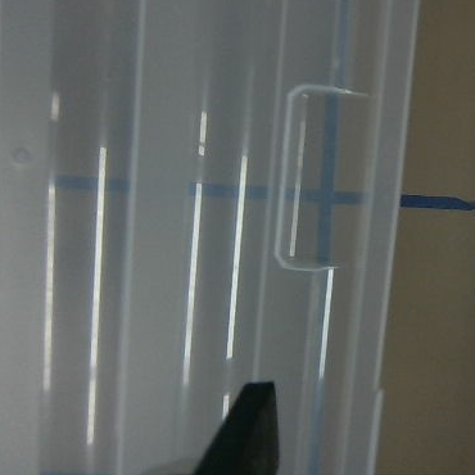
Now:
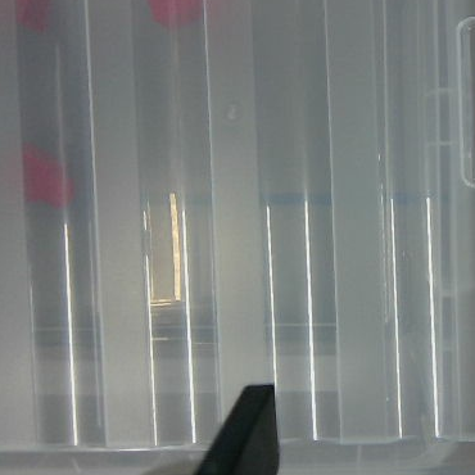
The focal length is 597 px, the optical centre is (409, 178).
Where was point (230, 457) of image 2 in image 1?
on the gripper
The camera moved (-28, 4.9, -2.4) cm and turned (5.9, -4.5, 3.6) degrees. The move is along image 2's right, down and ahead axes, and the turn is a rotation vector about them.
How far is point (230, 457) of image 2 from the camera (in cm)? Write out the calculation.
In image 1: it moves with the camera, so can't triangulate
Depth by eye ≈ 11.2 cm
